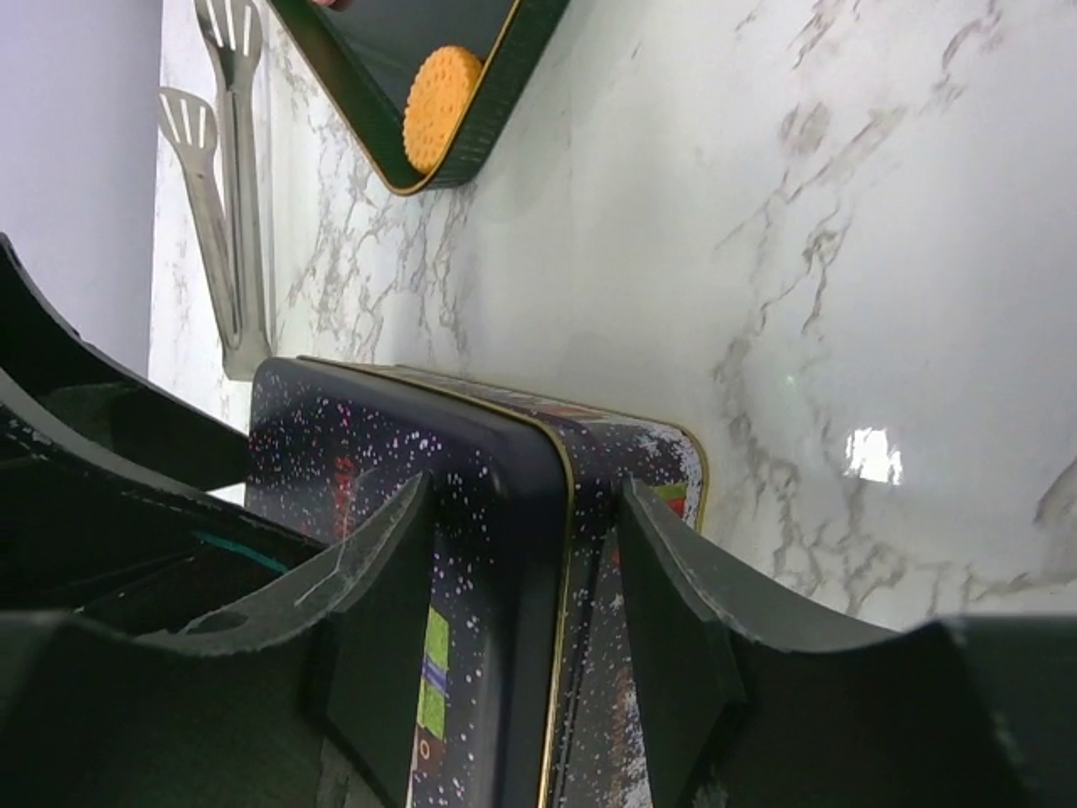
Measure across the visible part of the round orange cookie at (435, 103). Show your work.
Physical span ≈ 4.6 cm
Opposite edges: (409, 158), (462, 47)
Span in the image = √((462 - 409)² + (158 - 47)²) = 123 px
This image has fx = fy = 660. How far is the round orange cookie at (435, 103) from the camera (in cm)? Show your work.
Distance from the camera = focal length × physical span / span in the image = 660 × 4.6 / 123 = 24.7 cm
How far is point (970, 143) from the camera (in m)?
0.14
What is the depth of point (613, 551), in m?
0.14
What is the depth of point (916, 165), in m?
0.14
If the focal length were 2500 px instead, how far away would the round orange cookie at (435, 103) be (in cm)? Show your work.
Distance from the camera = focal length × physical span / span in the image = 2500 × 4.6 / 123 = 93.5 cm
